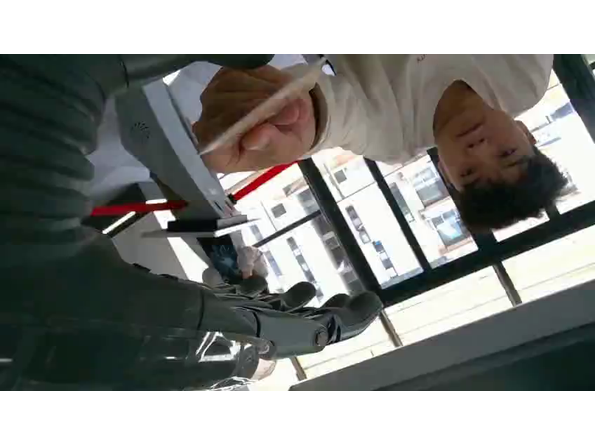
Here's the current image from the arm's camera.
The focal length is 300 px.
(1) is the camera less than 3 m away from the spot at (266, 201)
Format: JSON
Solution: {"estimate": false}
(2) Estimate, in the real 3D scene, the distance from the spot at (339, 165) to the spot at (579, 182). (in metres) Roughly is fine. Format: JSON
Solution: {"estimate_m": 2.1}
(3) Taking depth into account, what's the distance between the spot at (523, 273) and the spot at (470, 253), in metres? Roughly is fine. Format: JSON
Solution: {"estimate_m": 0.5}
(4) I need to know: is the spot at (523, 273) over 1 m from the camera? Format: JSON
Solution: {"estimate": true}
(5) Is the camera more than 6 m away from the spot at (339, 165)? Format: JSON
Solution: {"estimate": false}
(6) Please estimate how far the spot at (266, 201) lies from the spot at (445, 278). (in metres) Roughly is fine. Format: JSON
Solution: {"estimate_m": 2.2}
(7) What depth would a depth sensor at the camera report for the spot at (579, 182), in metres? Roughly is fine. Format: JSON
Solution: {"estimate_m": 2.6}
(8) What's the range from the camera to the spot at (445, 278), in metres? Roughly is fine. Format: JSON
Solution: {"estimate_m": 3.1}
